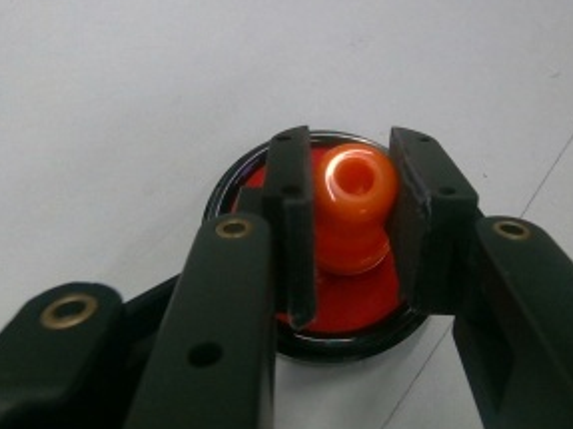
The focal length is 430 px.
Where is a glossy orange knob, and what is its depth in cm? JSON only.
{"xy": [356, 182], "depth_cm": 9.8}
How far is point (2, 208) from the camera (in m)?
0.124
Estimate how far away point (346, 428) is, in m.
0.105
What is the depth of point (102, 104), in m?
0.144
